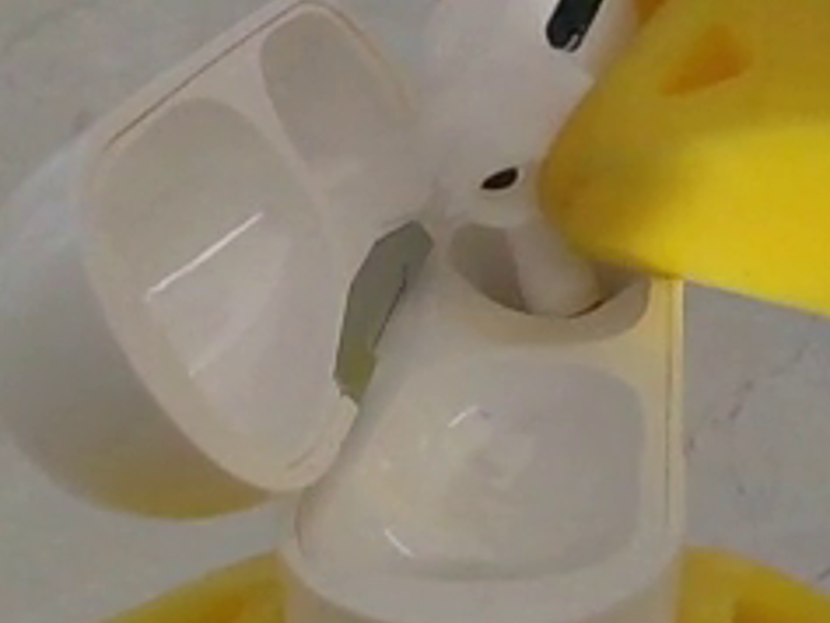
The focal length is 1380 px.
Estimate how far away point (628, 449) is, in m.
0.077
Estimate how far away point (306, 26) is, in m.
0.097
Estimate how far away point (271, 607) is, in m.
0.078
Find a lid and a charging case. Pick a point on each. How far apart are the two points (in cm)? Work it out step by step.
Lid: pixel (173, 260), depth ≈ 7.5 cm
Charging case: pixel (485, 512), depth ≈ 7.1 cm
Offset in the image plane ≈ 2.1 cm
Depth offset = 7.5 - 7.1 = 0.4 cm
Straight-line distance = √(offset in the image plane² + depth offset²) = √(2.1² + 0.4²) = 2.1 cm
